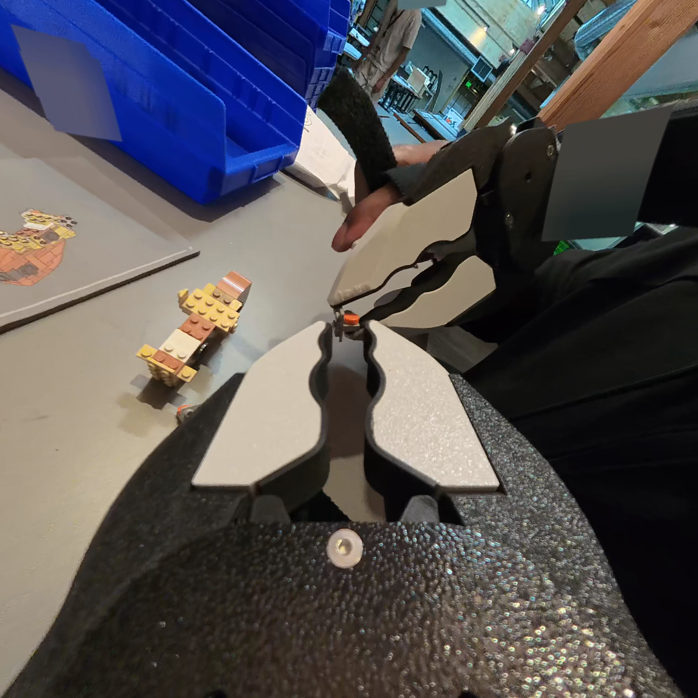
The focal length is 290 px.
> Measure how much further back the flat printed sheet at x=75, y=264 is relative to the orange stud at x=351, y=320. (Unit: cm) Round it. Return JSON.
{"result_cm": 6}
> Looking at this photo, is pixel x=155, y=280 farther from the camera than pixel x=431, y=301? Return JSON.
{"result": true}
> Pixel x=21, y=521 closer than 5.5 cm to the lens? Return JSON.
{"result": false}
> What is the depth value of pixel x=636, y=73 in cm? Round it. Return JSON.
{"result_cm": 111}
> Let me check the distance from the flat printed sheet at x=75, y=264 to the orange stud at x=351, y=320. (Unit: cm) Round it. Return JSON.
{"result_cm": 20}
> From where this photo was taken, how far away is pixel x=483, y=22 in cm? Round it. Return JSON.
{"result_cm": 447}
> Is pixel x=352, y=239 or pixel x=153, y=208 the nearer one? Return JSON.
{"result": "pixel x=352, y=239"}
